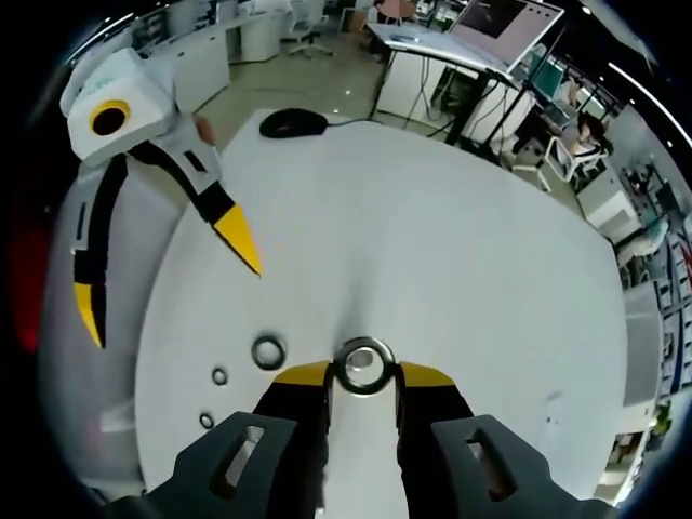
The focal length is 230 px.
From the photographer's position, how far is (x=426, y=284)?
250 millimetres

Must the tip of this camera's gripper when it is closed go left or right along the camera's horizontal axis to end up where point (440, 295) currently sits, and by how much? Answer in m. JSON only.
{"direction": "right", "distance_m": 0.095}

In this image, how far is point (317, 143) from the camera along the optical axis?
315mm

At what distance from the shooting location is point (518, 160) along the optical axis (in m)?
1.579

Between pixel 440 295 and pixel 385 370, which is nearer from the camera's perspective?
pixel 385 370

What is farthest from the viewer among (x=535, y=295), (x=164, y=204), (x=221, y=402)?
(x=535, y=295)

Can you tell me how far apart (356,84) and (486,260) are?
7.916 feet

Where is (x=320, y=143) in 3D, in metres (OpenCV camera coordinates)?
(-0.051, -0.185, 0.316)

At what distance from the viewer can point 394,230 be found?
27.1 cm

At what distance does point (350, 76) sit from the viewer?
1.930 m

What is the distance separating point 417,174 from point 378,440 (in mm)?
348

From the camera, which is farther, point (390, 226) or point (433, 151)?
point (433, 151)

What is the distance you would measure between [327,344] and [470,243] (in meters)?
0.225

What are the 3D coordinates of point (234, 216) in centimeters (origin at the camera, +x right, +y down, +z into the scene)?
(-7.6, -3.0, 12.9)

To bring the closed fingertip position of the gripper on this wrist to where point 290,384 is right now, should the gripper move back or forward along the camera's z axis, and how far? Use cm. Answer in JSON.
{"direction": "back", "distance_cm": 4.8}

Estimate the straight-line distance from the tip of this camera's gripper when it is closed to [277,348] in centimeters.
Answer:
11.0

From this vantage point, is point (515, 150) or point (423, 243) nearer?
point (423, 243)

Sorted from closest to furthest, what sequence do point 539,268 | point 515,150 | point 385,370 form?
point 385,370, point 539,268, point 515,150

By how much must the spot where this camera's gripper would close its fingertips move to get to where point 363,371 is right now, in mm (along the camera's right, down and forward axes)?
(5, 42, 79)

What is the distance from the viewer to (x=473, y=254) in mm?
278

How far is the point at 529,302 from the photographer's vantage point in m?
0.265

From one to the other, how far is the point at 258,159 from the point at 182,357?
0.278 meters

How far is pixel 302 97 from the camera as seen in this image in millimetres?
1606

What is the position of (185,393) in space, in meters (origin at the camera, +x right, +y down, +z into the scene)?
(-0.177, 0.136, 0.162)

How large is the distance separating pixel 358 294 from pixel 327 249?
60 mm

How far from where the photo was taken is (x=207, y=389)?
0.170m

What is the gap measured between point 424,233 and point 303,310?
172 mm
